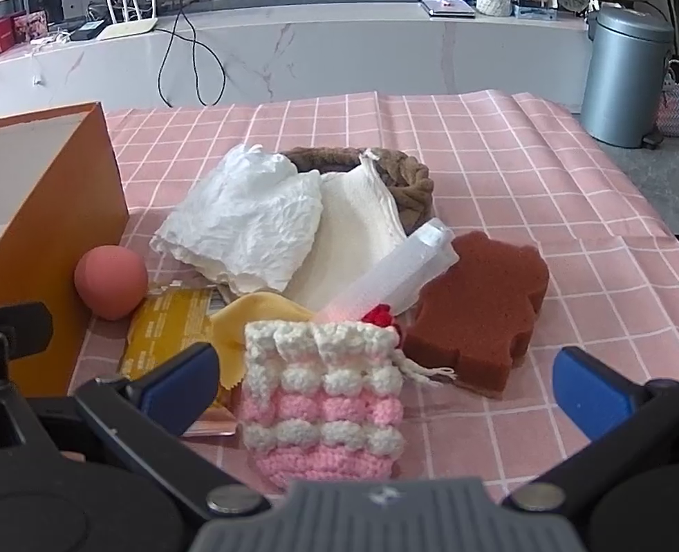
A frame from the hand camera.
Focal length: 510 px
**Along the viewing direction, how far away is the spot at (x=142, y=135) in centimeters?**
58.3

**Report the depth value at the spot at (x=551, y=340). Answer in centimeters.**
32.1

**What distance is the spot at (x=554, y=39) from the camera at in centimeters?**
135.1

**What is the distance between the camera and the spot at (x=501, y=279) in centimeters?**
32.3

